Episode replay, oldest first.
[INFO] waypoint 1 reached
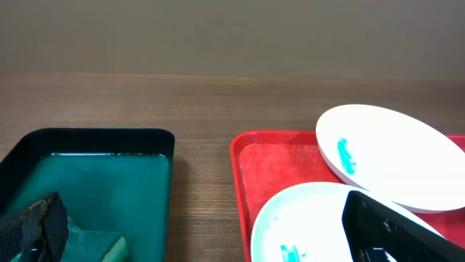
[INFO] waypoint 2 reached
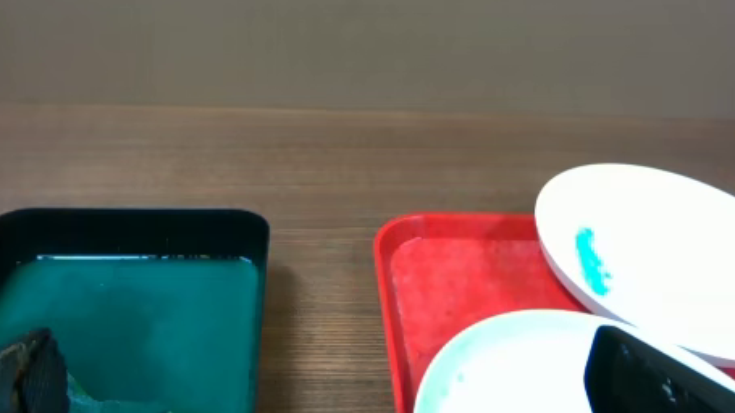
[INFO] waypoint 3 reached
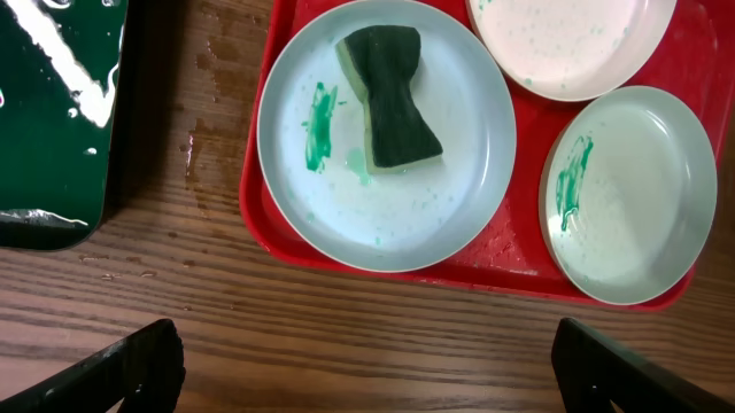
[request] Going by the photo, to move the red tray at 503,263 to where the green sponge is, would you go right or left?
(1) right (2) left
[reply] 2
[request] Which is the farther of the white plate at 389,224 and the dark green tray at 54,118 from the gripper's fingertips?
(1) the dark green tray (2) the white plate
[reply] 1
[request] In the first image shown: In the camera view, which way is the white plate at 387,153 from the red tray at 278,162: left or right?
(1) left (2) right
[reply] 2
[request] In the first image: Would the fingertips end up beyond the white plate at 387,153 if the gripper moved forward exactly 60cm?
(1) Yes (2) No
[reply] 1
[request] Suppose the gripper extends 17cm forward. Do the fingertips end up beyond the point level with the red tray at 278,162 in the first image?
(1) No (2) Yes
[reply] 1
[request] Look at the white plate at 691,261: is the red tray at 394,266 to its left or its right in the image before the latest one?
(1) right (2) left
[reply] 2
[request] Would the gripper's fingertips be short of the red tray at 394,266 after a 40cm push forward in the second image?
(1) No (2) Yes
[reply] 1
